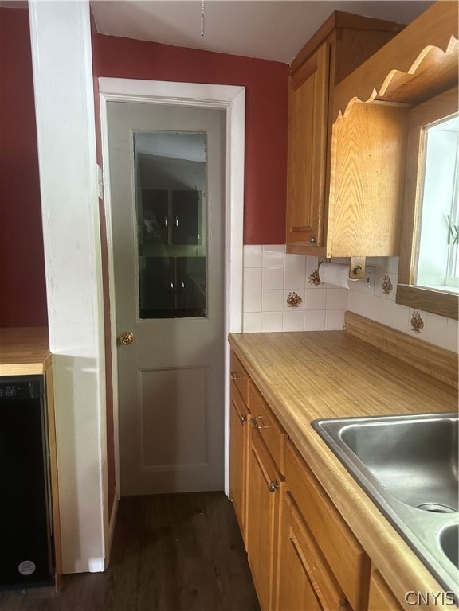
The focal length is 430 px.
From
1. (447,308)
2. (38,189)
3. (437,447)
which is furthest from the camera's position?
(38,189)

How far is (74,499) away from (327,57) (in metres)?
1.97

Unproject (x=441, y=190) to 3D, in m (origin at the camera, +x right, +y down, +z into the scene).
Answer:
(0.78, -0.42, 1.58)

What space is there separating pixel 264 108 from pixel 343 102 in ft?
2.22

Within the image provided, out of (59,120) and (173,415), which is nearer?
(59,120)

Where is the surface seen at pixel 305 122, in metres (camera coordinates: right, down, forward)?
(0.32, -0.77, 1.80)

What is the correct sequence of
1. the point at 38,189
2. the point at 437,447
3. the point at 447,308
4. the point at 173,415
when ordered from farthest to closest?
1. the point at 173,415
2. the point at 38,189
3. the point at 447,308
4. the point at 437,447

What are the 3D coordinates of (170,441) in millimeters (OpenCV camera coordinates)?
(-321, 744, 2359)

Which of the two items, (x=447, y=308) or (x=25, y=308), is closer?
(x=447, y=308)

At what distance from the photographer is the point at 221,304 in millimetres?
2303

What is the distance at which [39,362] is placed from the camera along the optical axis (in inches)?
60.1

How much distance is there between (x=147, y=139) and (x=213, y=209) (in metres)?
0.47

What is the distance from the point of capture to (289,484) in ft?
3.97

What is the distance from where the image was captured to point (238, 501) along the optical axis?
2.00 m

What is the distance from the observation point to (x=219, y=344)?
7.66 feet

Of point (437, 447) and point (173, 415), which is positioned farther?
point (173, 415)

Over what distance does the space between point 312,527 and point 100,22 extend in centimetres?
203

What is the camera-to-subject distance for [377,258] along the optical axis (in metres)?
1.88

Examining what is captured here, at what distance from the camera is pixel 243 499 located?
1.87 metres

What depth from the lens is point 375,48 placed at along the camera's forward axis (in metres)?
1.55

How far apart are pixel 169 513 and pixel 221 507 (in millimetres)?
277

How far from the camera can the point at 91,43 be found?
5.49 feet

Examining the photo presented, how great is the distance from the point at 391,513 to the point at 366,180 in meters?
1.21
